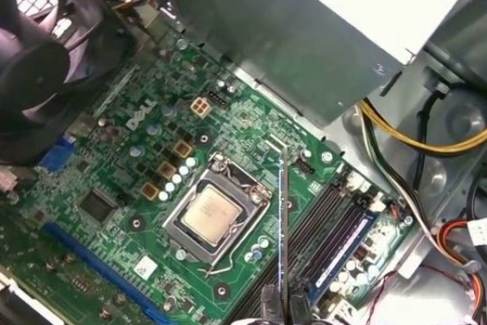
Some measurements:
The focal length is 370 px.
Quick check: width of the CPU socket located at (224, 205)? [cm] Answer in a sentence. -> The real-world width of the CPU socket located at (224, 205) is close to 4.9 cm.
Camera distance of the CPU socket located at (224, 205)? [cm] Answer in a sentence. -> The camera sees the CPU socket located at (224, 205) at a depth of 25.1 cm.
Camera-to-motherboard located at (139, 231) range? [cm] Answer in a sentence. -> Along the camera's viewing axis, the motherboard located at (139, 231) is 25.5 cm out.
